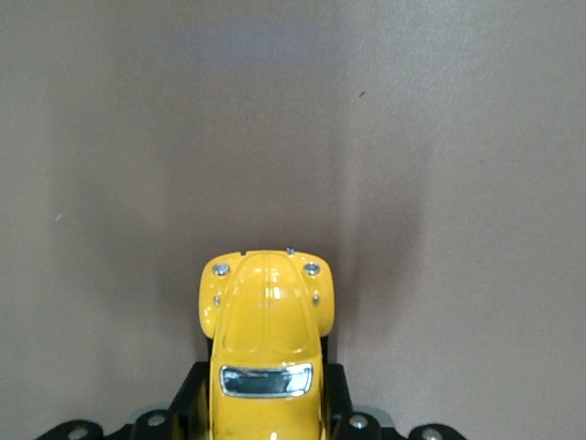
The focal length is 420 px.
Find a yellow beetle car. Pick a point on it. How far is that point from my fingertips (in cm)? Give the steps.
Where the fingertips would meet: at (270, 386), depth ~ 16.4 cm
Yellow beetle car: at (265, 308), depth ~ 13.5 cm
Ahead = object depth - fingertip depth = 13.5 - 16.4 = -2.9 cm
Right of the fingertips ~ 0.0 cm
Down from the fingertips ~ -3.6 cm
Total distance = sqrt(ahead**2 + right**2 + down**2) = sqrt((-2.9)**2 + 0.0**2 + (-3.6)**2) = 4.6 cm
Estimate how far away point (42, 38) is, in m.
0.15
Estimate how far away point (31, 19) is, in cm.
14.8
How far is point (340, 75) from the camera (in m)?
0.14
